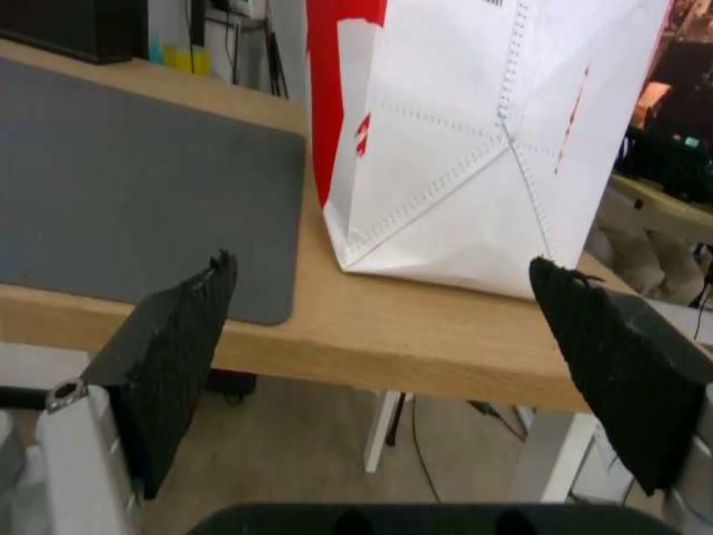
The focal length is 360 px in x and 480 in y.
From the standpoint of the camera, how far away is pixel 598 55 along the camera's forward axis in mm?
239

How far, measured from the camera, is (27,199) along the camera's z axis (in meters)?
0.248

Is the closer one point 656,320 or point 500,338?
point 656,320

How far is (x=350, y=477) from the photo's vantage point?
106.3cm

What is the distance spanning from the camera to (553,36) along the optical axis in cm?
23.1

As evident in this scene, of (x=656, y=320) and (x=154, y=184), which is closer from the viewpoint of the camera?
(x=656, y=320)

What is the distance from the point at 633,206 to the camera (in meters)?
1.011

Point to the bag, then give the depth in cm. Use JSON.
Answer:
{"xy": [460, 149], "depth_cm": 24.5}

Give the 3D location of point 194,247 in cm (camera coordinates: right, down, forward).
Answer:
(-11.2, -1.0, 25.1)

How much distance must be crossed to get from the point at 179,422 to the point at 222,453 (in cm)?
104.5

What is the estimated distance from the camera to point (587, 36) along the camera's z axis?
0.767 ft

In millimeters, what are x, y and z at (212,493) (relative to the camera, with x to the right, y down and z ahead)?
(-370, 435, 930)

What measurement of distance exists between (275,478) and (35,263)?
0.910 metres

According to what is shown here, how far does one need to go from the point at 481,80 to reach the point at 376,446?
96.7 cm

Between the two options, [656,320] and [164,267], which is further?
[164,267]

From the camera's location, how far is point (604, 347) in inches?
3.72

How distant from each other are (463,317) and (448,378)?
51 millimetres

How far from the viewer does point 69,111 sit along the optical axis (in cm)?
39.4
